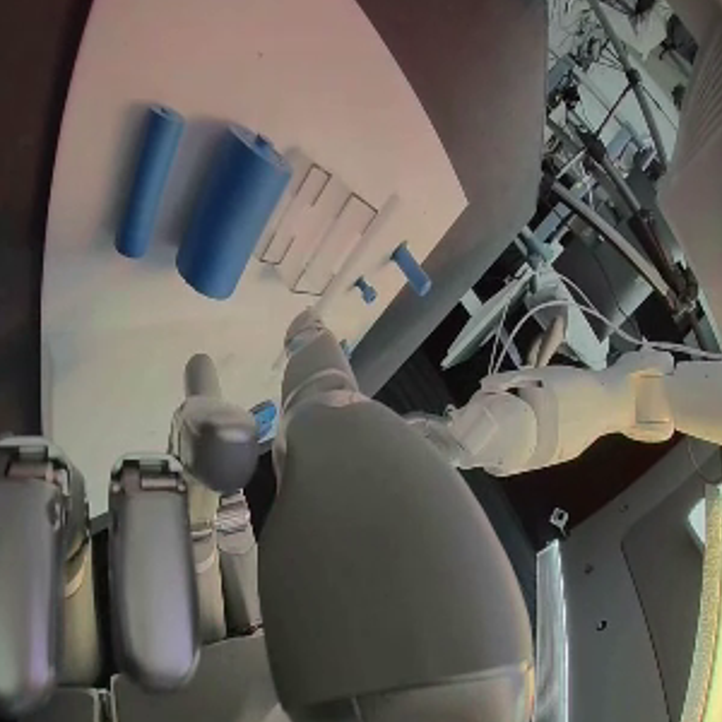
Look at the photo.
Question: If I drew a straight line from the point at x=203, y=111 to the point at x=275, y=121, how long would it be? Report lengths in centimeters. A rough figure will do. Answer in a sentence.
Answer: As the crow flies, the point at x=203, y=111 to the point at x=275, y=121 is 4 cm.

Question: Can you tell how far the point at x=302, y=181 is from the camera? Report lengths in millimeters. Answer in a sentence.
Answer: Seen from the camera, the point at x=302, y=181 lies at a depth of 162 mm.

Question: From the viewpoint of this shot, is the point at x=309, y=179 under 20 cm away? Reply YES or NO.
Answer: YES

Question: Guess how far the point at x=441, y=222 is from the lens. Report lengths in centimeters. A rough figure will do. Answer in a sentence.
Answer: From the lens, the point at x=441, y=222 is about 36 cm away.

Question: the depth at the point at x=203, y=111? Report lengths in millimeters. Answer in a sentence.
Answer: The distance from the camera to the point at x=203, y=111 is 108 mm.

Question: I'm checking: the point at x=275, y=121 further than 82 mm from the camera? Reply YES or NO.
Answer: YES

